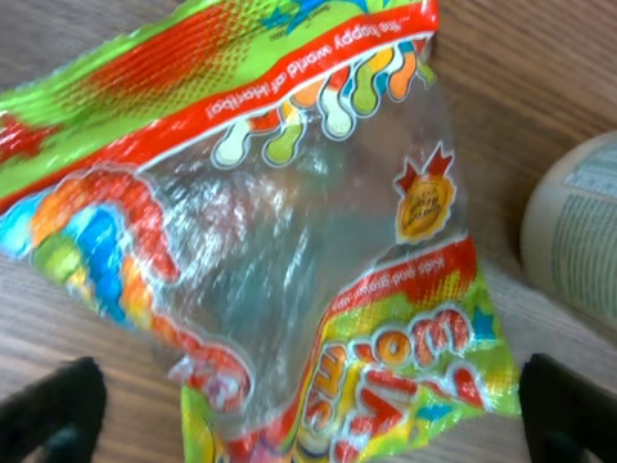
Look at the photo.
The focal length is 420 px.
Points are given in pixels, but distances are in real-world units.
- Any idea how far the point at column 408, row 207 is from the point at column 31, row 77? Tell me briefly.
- Straight line: 4.5 in.
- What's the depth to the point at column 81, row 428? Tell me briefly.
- About 3.4 in.
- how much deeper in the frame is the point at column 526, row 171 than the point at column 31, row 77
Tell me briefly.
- Around 1.0 in, I think.
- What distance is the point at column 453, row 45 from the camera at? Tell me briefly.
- Somewhere near 5.1 in.
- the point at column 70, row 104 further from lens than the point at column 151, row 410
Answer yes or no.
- no
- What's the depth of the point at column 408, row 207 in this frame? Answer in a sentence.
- Its depth is about 4.7 in.
